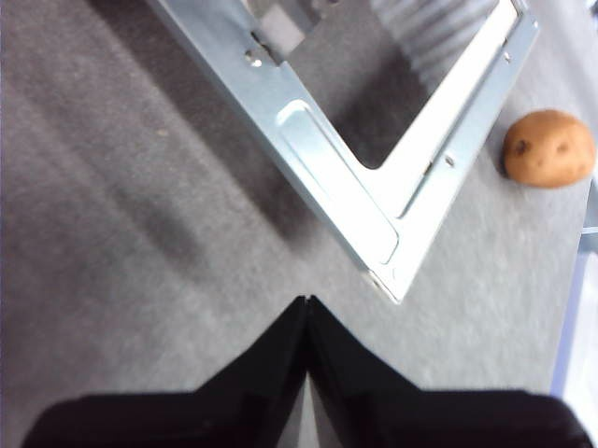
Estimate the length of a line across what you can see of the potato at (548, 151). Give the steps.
Actual size ≈ 6.3 cm
Edges: (548, 109), (548, 189)
Size in the image = 189 - 109 = 80 px
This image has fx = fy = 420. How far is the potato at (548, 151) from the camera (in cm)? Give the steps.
Depth = focal length × actual size / size in the image = 420 × 6.3 / 80 = 33.1 cm
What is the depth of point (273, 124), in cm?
14.8
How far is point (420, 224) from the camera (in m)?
0.19
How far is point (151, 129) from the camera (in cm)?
16.5
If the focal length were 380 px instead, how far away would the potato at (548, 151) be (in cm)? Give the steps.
Depth = focal length × actual size / size in the image = 380 × 6.3 / 80 = 29.9 cm
